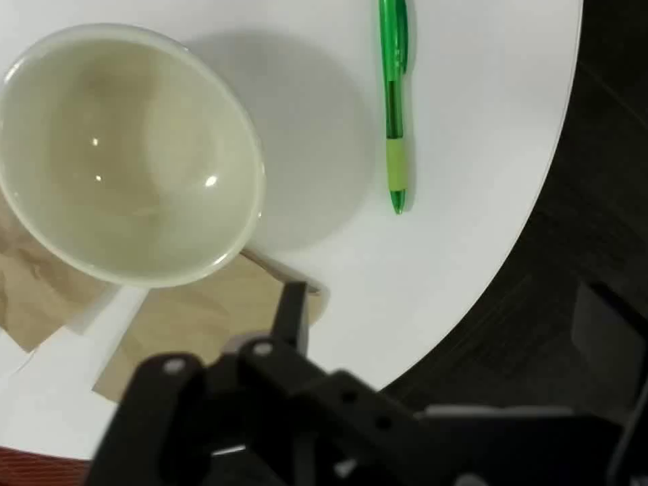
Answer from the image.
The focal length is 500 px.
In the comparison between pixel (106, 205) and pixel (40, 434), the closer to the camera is pixel (106, 205).
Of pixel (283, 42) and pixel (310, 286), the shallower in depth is pixel (283, 42).
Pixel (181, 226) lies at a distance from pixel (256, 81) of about 95 millimeters.
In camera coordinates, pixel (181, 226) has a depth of 298 millimeters.
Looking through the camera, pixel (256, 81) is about 286 millimeters away.
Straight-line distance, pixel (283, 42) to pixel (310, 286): 158 millimeters.
